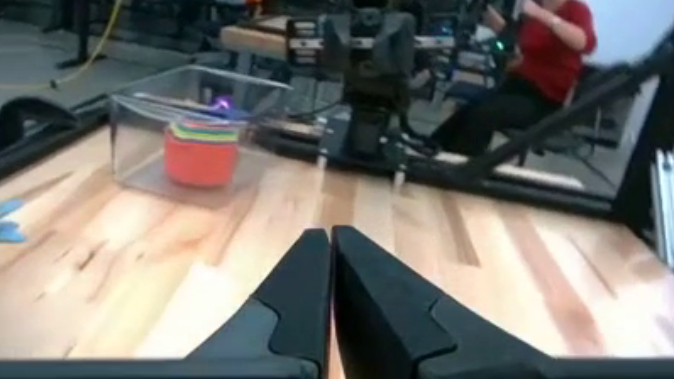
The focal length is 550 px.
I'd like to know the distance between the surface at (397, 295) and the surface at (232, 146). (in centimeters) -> 52.1cm
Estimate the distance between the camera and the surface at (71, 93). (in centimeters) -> 342.3cm
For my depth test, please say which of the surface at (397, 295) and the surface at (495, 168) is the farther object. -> The surface at (495, 168)
